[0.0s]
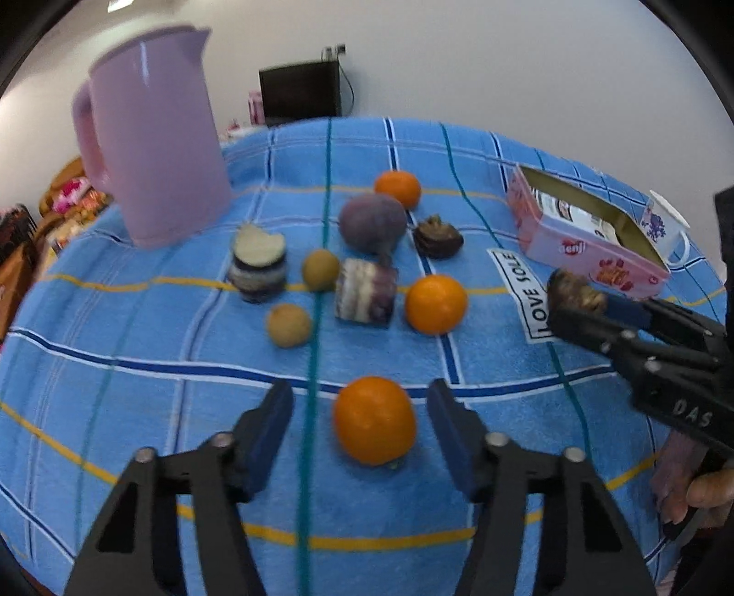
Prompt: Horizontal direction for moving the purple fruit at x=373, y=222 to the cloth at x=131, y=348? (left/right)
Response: left

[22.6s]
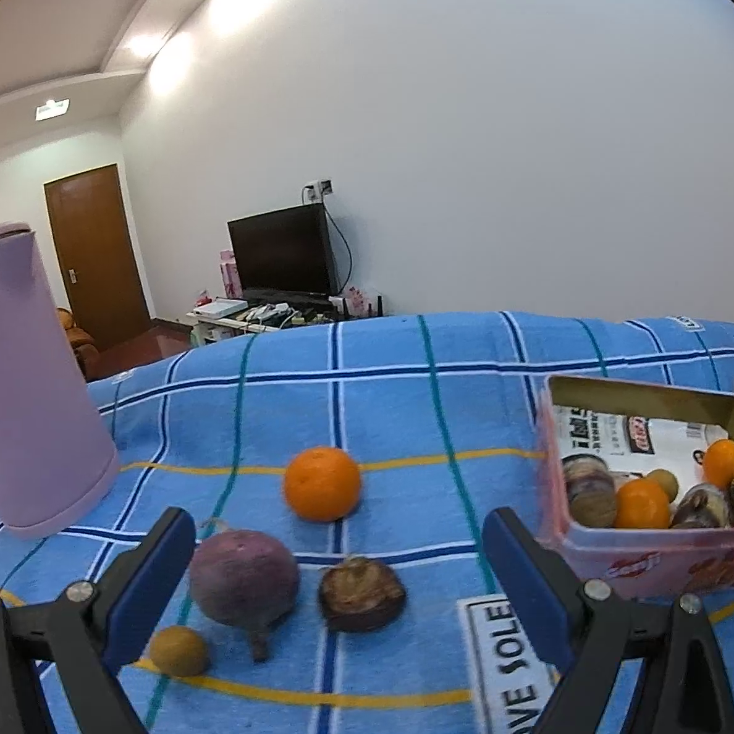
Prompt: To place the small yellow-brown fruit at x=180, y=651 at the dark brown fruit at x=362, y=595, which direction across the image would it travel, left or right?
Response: right

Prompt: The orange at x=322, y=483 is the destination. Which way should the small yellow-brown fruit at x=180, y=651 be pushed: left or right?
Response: right

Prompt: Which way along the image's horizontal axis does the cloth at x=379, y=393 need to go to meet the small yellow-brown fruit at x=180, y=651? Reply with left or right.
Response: left

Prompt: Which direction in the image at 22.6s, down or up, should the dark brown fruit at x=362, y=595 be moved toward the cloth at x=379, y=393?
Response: up

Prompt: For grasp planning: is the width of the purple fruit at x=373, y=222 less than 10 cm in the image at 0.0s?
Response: Yes.

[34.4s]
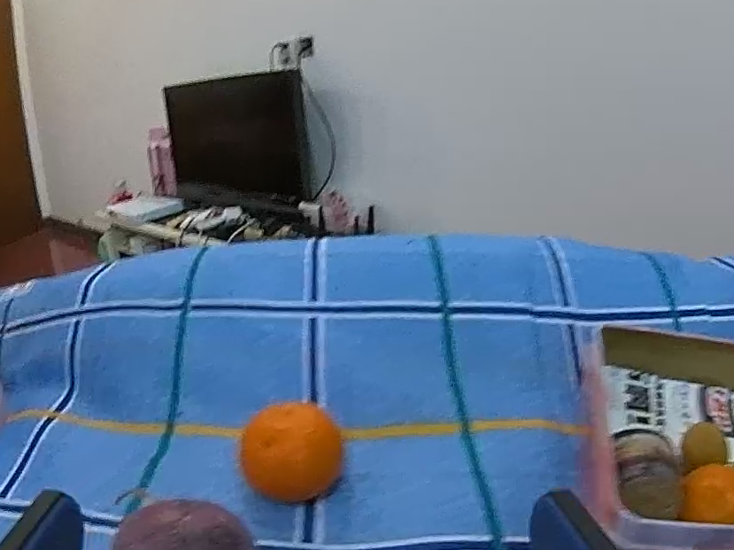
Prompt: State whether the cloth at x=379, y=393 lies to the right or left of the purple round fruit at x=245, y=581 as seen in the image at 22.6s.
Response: right

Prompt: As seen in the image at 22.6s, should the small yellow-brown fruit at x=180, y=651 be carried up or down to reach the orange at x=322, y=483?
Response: up

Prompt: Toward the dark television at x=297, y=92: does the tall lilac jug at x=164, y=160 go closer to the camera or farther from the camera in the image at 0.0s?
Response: farther

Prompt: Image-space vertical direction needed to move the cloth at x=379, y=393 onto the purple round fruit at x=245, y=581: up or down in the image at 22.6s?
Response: down

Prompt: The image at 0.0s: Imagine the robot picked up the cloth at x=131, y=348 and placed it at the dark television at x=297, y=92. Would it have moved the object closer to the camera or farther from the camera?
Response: farther

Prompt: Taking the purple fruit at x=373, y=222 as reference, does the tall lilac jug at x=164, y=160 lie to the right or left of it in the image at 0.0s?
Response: left

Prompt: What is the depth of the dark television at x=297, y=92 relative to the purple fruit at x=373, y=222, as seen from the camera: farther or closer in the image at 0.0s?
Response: farther

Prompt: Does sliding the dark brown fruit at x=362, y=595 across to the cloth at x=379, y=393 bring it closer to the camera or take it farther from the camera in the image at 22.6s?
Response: farther

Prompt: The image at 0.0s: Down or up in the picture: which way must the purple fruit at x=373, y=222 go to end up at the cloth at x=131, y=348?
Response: down

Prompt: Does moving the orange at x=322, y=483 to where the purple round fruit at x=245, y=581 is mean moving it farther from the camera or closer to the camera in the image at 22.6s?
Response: closer

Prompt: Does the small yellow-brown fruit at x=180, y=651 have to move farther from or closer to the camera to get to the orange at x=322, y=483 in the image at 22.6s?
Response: farther

